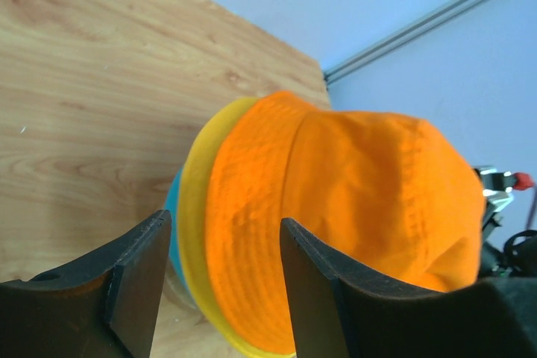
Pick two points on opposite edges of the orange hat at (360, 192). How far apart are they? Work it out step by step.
True size ≈ 17.6 cm
Opposite edges: (205, 253), (459, 155)
Apparent size = √((459 − 205)² + (253 − 155)²) = 272 px
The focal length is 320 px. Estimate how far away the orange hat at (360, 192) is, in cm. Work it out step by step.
Depth = focal length × true size / apparent size = 320 × 17.6 / 272 = 20.7 cm
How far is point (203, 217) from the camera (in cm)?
22.1
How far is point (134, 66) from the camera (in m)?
0.399
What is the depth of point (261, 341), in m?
0.239
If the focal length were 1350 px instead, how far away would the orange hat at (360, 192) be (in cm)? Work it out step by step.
Depth = focal length × true size / apparent size = 1350 × 17.6 / 272 = 87.4 cm
